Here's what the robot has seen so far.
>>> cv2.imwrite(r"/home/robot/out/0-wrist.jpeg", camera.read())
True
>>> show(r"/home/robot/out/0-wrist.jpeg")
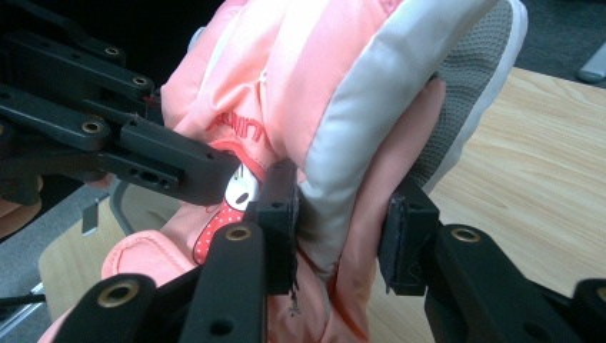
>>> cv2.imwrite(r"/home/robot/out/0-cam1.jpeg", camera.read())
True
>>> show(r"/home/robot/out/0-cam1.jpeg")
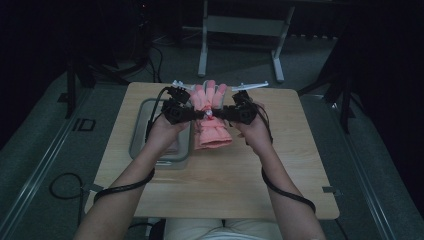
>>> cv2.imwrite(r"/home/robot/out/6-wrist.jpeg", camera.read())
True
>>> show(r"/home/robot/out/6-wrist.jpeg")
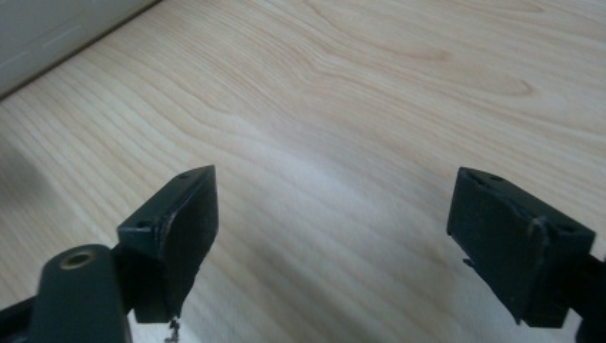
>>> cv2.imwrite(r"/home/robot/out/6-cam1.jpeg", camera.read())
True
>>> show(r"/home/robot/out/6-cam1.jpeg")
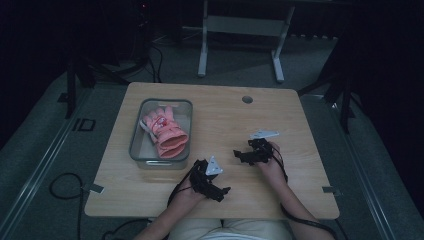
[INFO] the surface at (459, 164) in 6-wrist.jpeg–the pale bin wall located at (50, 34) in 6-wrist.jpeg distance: 228 mm
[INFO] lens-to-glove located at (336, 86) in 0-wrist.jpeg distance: 70 mm
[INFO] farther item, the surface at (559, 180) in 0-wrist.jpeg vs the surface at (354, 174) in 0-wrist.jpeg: the surface at (559, 180) in 0-wrist.jpeg
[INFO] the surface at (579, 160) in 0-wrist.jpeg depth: 298 mm
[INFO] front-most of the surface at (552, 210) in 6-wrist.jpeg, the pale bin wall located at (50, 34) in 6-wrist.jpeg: the surface at (552, 210) in 6-wrist.jpeg
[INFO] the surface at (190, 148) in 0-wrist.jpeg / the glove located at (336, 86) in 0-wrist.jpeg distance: 46 mm
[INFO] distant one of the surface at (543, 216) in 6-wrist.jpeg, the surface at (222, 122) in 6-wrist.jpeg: the surface at (222, 122) in 6-wrist.jpeg
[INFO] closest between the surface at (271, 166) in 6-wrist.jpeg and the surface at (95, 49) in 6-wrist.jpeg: the surface at (271, 166) in 6-wrist.jpeg
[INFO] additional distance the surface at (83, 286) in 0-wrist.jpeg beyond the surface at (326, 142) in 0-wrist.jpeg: 294 mm
